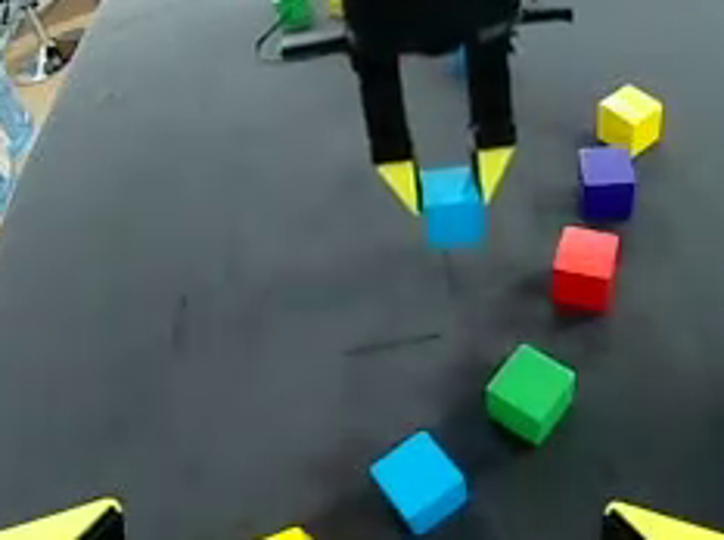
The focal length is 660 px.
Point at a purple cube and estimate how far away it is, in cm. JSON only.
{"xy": [610, 184], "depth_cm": 34.4}
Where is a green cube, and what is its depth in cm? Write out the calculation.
Location: (532, 386)
Edges: (506, 429), (551, 361)
Apparent size = √((551 - 506)² + (429 - 361)²) = 82 px
Physical size ≈ 3.7 cm
Distance from the camera = focal length · physical size / apparent size = 660 · 3.7 / 82 = 29.8 cm
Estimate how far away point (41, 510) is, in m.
0.322
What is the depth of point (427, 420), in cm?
31.5
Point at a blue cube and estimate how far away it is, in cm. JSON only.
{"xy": [414, 476], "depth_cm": 26.9}
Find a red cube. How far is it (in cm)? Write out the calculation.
Location: (588, 252)
Edges: (577, 310), (591, 230)
Apparent size = √((591 - 577)² + (310 - 230)²) = 81 px
Physical size ≈ 4.2 cm
Distance from the camera = focal length · physical size / apparent size = 660 · 4.2 / 81 = 34.2 cm
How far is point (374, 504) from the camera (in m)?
0.293
